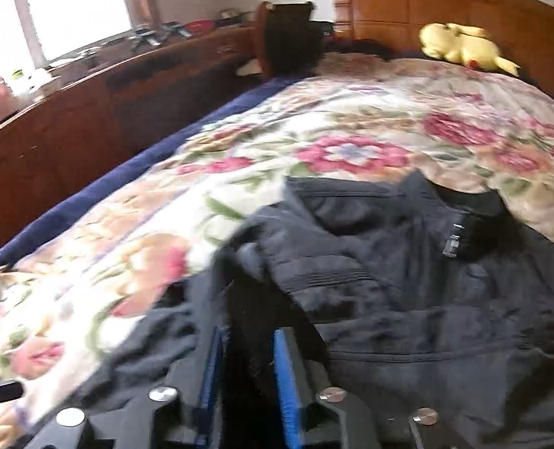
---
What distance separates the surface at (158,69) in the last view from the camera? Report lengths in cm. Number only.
116.7
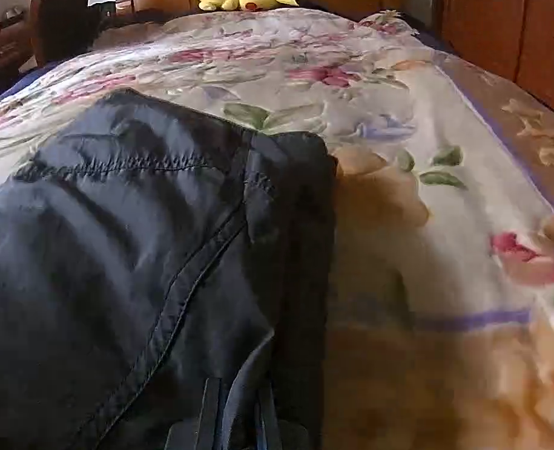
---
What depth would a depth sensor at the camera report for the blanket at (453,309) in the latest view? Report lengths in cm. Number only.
19.1
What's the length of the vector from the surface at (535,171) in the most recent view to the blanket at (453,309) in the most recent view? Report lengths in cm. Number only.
24.4
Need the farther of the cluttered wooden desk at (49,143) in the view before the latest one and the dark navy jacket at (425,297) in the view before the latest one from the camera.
cluttered wooden desk
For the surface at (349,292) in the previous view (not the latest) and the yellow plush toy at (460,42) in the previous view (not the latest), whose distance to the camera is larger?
yellow plush toy at (460,42) in the previous view (not the latest)
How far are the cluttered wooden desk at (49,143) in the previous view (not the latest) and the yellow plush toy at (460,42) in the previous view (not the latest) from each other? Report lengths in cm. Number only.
167.9
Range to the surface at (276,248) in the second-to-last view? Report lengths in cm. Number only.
37.3
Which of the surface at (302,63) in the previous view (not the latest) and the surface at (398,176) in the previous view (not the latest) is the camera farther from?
surface at (302,63) in the previous view (not the latest)
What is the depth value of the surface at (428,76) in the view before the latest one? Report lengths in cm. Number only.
108.1
